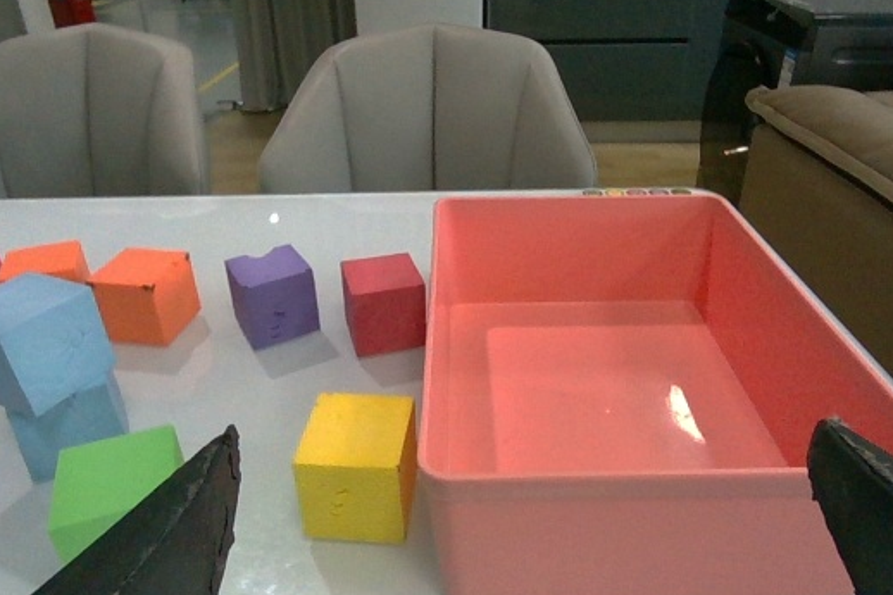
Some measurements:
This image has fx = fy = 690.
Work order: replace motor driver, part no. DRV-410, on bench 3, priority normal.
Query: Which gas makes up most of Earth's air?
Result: Nitrogen makes up most of Earth's air.
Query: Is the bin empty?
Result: Yes, there is nothing inside the bin.
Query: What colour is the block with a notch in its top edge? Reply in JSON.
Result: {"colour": "purple"}
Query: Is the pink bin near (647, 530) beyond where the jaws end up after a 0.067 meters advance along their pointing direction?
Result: Yep
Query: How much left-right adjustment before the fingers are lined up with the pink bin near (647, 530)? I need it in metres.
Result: Right 0.09 meters
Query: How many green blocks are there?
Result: Just one
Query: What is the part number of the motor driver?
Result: The motor driver's part number is DRV-410.
